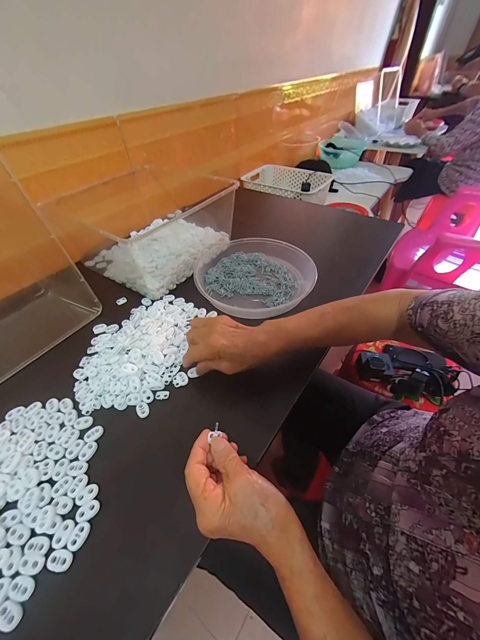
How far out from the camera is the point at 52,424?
1.081 ft

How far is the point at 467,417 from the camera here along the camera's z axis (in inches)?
10.03

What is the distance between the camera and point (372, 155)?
1.466m

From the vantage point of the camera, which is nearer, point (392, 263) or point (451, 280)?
point (451, 280)

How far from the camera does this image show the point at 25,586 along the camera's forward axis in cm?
22.7

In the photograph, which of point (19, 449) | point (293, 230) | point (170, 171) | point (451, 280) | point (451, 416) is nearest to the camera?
point (451, 416)

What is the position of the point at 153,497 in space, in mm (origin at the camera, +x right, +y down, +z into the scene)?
(-102, 211, 301)

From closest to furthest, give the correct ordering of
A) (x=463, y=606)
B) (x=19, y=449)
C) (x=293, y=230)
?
(x=463, y=606), (x=19, y=449), (x=293, y=230)

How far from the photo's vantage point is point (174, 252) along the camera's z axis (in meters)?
0.520

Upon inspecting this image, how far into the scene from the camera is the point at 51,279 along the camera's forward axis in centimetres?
51.5

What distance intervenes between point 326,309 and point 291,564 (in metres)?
0.270

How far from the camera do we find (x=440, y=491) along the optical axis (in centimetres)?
23.4

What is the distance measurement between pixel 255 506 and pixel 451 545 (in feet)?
0.539

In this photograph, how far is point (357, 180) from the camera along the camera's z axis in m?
1.192

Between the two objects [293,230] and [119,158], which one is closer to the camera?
[119,158]

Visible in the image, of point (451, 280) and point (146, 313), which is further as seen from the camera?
point (451, 280)

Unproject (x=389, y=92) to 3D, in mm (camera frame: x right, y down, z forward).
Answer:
(1097, -1667, 1851)

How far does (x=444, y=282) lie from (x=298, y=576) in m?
1.185

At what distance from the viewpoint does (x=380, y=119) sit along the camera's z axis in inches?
66.63

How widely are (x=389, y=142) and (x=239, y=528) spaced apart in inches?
73.00

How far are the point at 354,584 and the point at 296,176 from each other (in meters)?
1.176

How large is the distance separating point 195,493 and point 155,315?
301 mm

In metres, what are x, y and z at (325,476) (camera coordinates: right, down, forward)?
(0.168, 0.309, 0.499)
